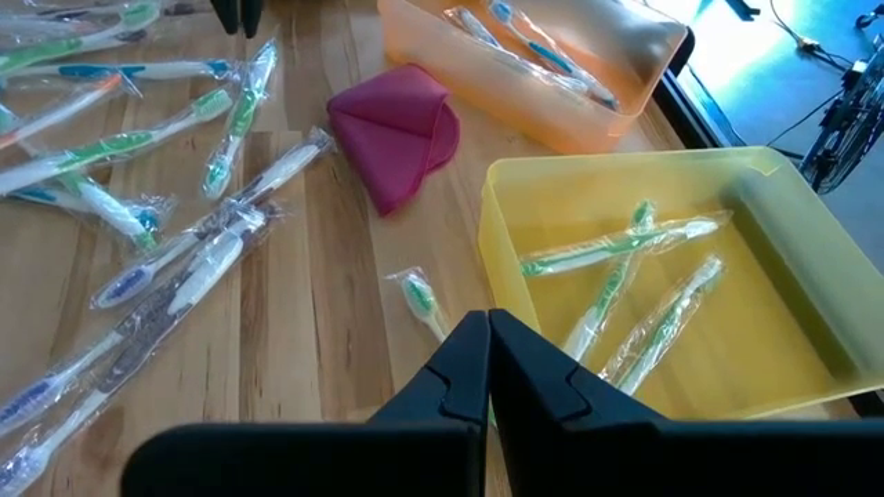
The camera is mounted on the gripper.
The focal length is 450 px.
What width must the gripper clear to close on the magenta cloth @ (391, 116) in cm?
Roughly 9.5 centimetres
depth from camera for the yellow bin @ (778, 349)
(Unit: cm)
Roughly 32.7 centimetres
